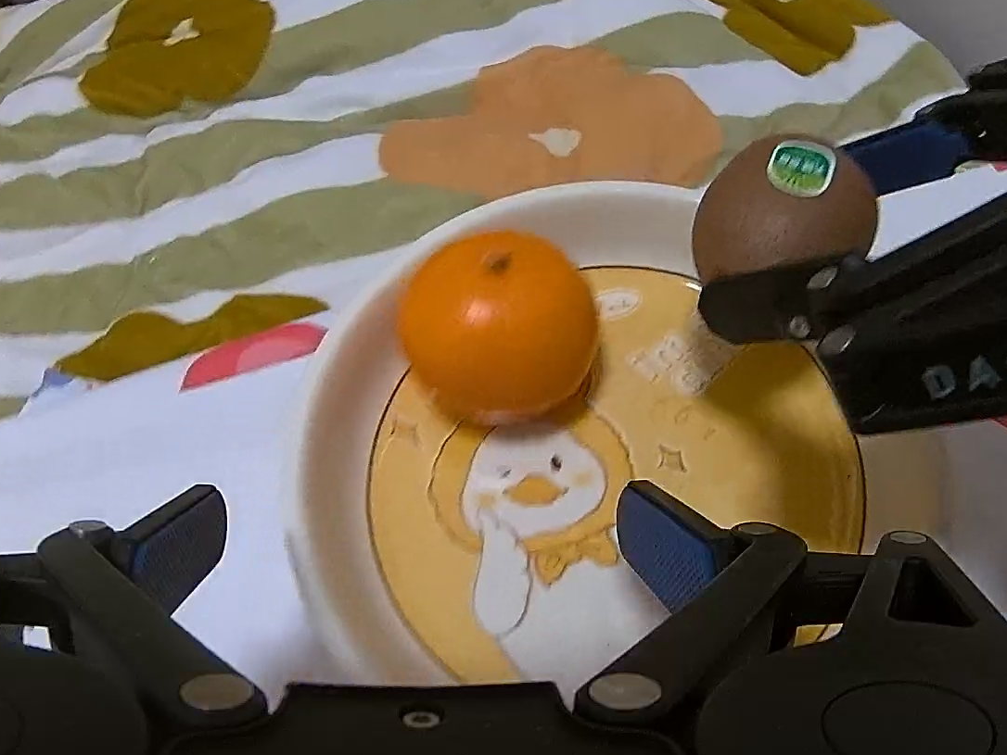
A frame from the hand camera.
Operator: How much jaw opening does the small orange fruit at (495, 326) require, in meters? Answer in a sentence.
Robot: The estimated width of the small orange fruit at (495, 326) is 0.058 meters.
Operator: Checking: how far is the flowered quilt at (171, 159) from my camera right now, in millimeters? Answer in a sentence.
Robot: The flowered quilt at (171, 159) appears at a camera distance of 625 millimeters.
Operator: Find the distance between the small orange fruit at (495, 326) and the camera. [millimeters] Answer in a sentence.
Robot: Seen from the camera, the small orange fruit at (495, 326) lies at a depth of 192 millimeters.
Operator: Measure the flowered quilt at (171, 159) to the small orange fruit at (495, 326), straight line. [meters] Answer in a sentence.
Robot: The straight-line distance between the flowered quilt at (171, 159) and the small orange fruit at (495, 326) is 0.534 meters.
